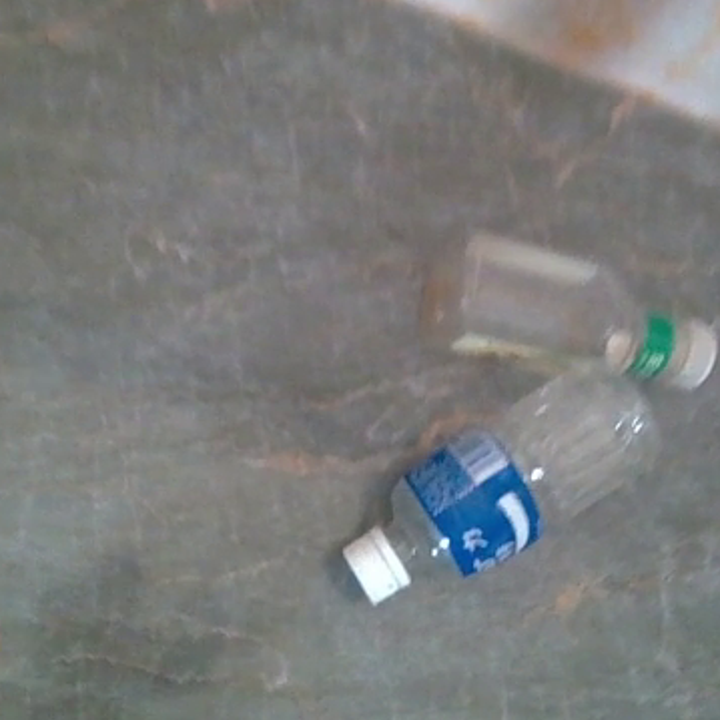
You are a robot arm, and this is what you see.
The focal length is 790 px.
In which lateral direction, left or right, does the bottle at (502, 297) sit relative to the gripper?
Right

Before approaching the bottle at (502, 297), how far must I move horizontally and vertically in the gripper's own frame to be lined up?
Right: 6.6 cm, down: 10.2 cm

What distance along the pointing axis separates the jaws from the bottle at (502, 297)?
29.4 cm

